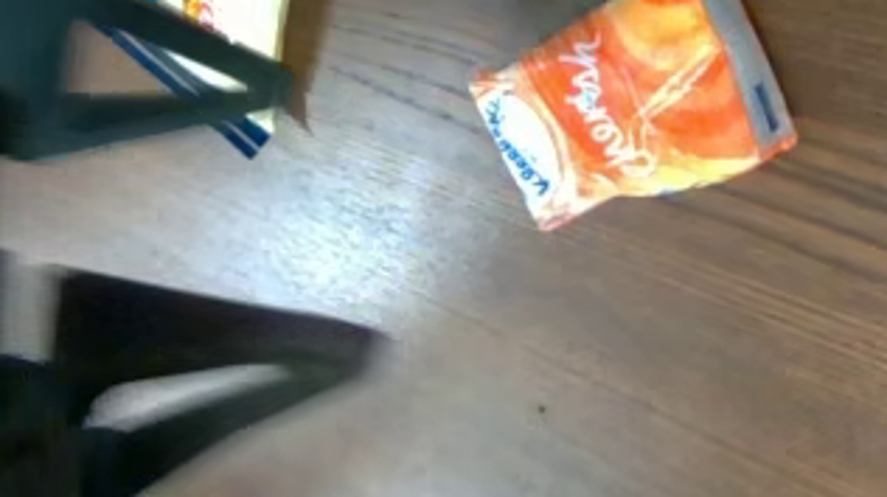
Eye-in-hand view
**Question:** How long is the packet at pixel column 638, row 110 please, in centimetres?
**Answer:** 7.3 cm

